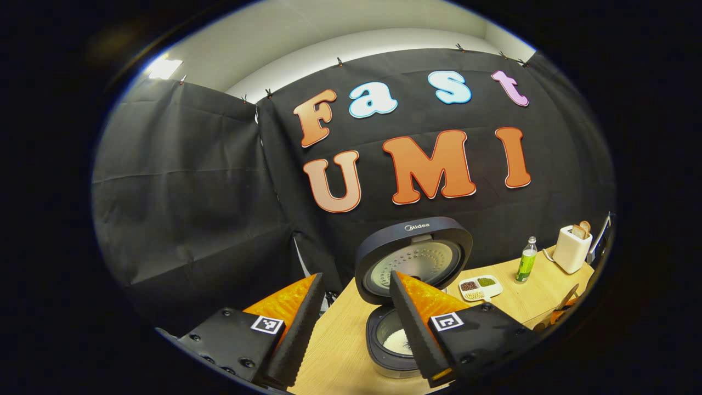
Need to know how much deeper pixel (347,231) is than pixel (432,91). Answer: 31.5 centimetres.
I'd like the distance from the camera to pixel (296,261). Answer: 104.6 centimetres.
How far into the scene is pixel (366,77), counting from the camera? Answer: 73.3 centimetres.
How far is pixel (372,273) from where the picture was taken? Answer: 30.2 centimetres.
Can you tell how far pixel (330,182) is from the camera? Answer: 89.5 centimetres.
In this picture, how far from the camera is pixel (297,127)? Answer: 91.3 centimetres.
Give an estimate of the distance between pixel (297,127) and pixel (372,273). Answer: 95.1 centimetres.
